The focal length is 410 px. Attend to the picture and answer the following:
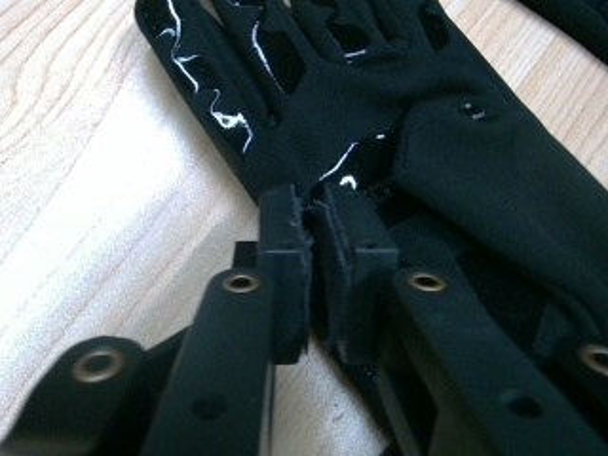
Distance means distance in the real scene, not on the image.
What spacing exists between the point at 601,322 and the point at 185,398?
11.2 cm

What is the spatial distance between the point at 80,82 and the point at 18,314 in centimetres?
6.7

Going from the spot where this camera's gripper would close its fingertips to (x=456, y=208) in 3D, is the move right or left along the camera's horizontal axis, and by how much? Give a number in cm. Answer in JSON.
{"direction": "right", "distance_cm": 3.7}

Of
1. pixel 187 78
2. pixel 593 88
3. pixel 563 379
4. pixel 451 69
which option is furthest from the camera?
pixel 593 88

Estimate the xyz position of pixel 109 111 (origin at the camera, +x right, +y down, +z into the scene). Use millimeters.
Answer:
(-56, -33, 115)

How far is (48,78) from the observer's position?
11.4 cm

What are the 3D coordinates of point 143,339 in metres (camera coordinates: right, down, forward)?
(-0.039, 0.027, 0.098)

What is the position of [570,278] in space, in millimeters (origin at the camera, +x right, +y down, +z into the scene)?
(70, 13, 112)

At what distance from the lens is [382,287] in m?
0.078

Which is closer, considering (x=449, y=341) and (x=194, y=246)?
(x=449, y=341)

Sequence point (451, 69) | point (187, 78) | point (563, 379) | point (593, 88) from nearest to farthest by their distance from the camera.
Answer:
point (563, 379) < point (187, 78) < point (451, 69) < point (593, 88)

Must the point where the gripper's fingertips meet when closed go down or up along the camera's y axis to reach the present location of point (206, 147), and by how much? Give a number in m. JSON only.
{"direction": "up", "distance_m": 0.025}

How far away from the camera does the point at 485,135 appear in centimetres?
12.2

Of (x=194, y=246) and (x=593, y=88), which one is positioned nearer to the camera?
(x=194, y=246)

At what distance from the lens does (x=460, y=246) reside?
0.114 m

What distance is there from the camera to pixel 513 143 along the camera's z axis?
0.416 feet

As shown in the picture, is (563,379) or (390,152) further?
(390,152)

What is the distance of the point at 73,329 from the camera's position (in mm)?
95

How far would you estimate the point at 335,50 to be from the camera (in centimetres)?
12.0

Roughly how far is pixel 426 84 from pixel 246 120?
0.056 m

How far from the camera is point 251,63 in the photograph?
0.367 feet

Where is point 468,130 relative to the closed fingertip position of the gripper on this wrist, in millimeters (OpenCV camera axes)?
(44, -30, 10)

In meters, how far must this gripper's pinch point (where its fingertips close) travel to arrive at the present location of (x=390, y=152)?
0.030

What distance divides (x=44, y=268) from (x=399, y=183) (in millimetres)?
93

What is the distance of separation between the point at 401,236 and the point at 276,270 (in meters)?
0.045

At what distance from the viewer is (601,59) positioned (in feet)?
0.546

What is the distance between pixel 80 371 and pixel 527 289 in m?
0.107
